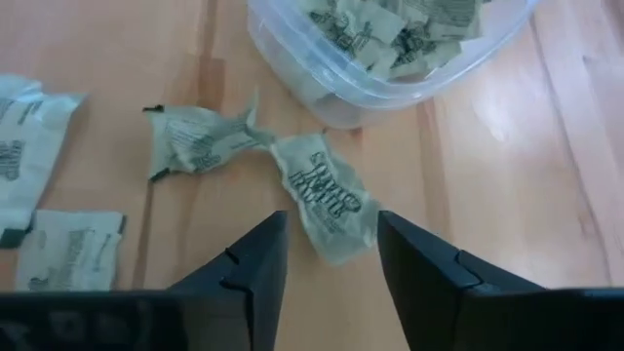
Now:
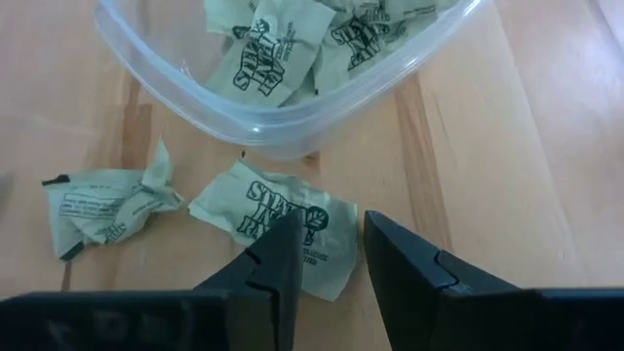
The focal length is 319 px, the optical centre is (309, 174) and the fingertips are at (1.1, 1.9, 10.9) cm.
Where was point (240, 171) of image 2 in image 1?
[316, 140]
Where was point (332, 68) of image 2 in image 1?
[384, 64]
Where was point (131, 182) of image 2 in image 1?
[223, 122]
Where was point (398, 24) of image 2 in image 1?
[430, 42]
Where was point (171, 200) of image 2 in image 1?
[267, 141]
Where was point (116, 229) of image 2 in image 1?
[209, 160]
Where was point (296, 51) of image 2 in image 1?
[370, 45]
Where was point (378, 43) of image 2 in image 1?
[417, 53]
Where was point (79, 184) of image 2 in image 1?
[173, 116]
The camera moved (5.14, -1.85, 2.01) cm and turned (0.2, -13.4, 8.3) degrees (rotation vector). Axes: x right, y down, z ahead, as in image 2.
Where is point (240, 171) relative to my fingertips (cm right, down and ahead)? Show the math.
In image 1: (316, 140)
Lens distortion: small
Corrected for the turn = (316, 140) rotated by (-0.2, 13.4, -8.3) degrees = (387, 134)
Disparity in x = 387 - 240 = 147 px
Pixels from centre = 387 - 309 = 78 px
Depth = (focal length * move right - pixels from centre * move ahead) / disparity = (319 * 5.14 - 78 * 2.01) / 147 = (1639.66 - 156.78) / 147 = 1482.88 / 147 = 10.1 cm
Right of the camera = (x - centre x) * depth / focal length = (240 - 309) * 10.1 / 319 = -2.2 cm
Down from the camera = (y - centre y) * depth / focal length = (171 - 174) * 10.1 / 319 = -0.1 cm
Offset = (right, down, depth) - fingertips = (-2.2, -0.1, 10.1) - (1.1, 1.9, 10.9) = (-3.3, -2.0, -0.8) cm
If I closed now, would that point be between the fingertips? no
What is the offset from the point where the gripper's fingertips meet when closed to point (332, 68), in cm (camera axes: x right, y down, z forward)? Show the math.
In image 1: (384, 64)
Lens distortion: small
Corrected for the turn = (384, 64) rotated by (-0.2, 13.4, -8.3) degrees = (450, 40)
Disparity in x = 450 - 332 = 118 px
Pixels from centre = 450 - 309 = 141 px
Depth = (focal length * move right - pixels from centre * move ahead) / disparity = (319 * 5.14 - 141 * 2.01) / 118 = (1639.66 - 283.41) / 118 = 1356.25 / 118 = 11.5 cm
Right of the camera = (x - centre x) * depth / focal length = (332 - 309) * 11.5 / 319 = 0.8 cm
Down from the camera = (y - centre y) * depth / focal length = (68 - 174) * 11.5 / 319 = -3.8 cm
Offset = (right, down, depth) - fingertips = (0.8, -3.8, 11.5) - (1.1, 1.9, 10.9) = (-0.3, -5.7, 0.6) cm
If I closed now, would that point be between the fingertips? no
